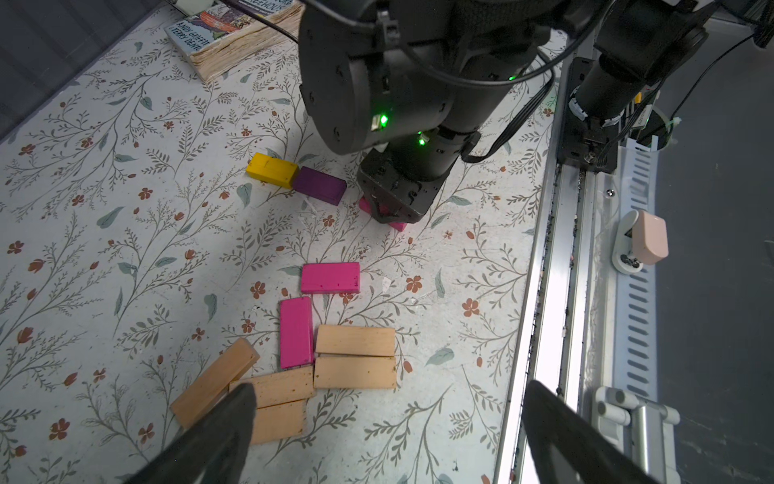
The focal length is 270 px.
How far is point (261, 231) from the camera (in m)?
0.318
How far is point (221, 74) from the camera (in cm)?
42.1
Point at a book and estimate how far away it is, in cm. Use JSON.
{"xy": [219, 36], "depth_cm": 41.2}
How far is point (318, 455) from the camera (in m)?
0.236
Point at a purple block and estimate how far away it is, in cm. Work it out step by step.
Pixel: (313, 184)
Endpoints: (296, 177), (343, 194)
Span in pixels = √((343 - 296)² + (194 - 177)²) = 50 px
Real span ≈ 6.2 cm
Distance from the camera = focal length × real span / span in pixels = 270 × 6.2 / 50 = 33.5 cm
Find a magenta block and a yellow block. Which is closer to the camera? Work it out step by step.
Magenta block: pixel (323, 278), depth ≈ 28.2 cm
Yellow block: pixel (272, 170), depth ≈ 33.5 cm
Comparison: 28.2 < 33.5
Answer: magenta block
